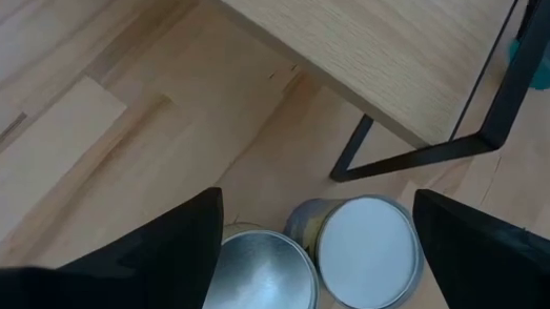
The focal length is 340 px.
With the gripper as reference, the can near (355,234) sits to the right.
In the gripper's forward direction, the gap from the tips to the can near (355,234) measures 0.07 m.
